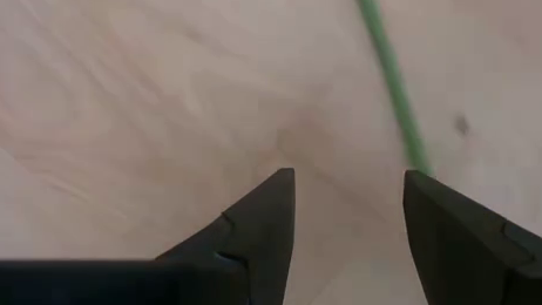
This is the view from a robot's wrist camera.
* **sideways alignment to the green stalk seen at x=375, y=39:** 11 millimetres right
